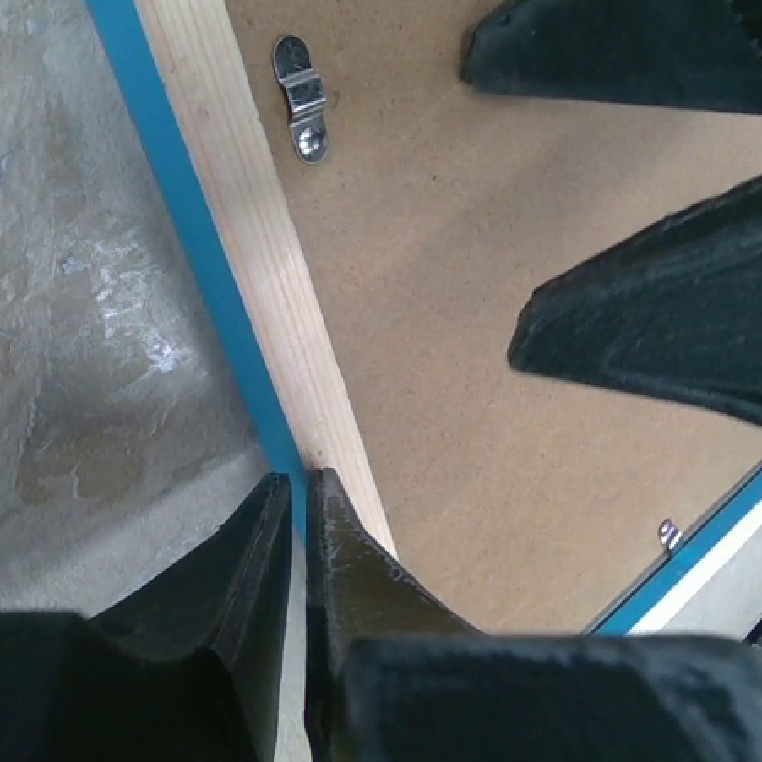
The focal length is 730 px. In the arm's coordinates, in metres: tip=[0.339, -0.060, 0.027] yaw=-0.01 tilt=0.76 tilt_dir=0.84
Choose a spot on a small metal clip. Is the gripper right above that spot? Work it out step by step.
Small metal clip: pixel (299, 81)
Spot straight below the gripper: (264, 458)
Offset right in the picture ~ 0.004 m
Offset up in the picture ~ 0.078 m
Picture right, in the arm's axes = (cos(yaw), sin(yaw)) = (cos(-0.01), sin(-0.01)) = (1.000, -0.010)
Picture up, in the arm's axes = (-sin(yaw), cos(yaw)) = (0.010, 1.000)
Move = offset right * picture right + offset up * picture up = 0.004 * (1.000, -0.010) + 0.078 * (0.010, 1.000) = (0.005, 0.078) m
New position = tip + move = (0.339, -0.060) + (0.005, 0.078) = (0.344, 0.018) m
Length of the move = sqrt(0.005**2 + 0.078**2) = 0.078 m
Lined up (within 0.02 m)? 0.078 >= 0.02, so no
